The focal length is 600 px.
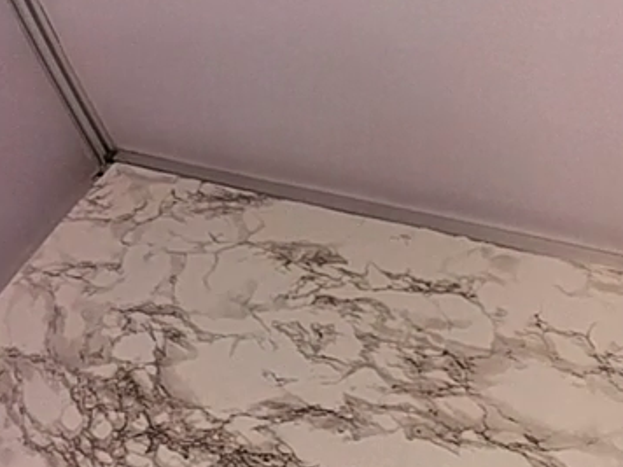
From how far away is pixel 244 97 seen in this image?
0.68 metres

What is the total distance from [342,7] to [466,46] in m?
0.12

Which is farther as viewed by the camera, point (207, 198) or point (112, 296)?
point (207, 198)

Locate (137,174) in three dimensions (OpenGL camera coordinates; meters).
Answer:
(-0.252, 0.084, -0.846)

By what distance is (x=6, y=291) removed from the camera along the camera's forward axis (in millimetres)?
749

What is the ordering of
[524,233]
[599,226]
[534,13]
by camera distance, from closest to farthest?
[534,13] → [599,226] → [524,233]

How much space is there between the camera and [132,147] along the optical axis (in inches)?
35.62

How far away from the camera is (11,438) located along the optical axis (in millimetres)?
583

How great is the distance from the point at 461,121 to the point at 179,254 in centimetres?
36.1

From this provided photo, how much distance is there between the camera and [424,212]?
652 mm

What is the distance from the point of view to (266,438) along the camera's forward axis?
0.52 metres

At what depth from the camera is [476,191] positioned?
60.6 centimetres

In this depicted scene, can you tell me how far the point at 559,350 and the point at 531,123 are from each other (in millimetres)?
205

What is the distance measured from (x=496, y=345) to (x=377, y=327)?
0.12 m

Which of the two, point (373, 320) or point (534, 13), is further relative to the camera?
point (373, 320)

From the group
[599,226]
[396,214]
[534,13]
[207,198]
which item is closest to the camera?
[534,13]

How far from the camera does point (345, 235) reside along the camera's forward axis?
660mm

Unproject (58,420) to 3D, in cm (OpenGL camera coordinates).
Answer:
(-27.0, -19.9, -58.5)

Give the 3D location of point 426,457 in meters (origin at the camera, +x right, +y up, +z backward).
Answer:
(0.092, -0.185, -0.469)

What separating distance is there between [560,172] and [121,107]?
1.994ft

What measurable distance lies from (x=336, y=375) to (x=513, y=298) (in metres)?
0.18

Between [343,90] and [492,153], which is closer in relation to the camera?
[492,153]

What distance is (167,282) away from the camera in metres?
0.68
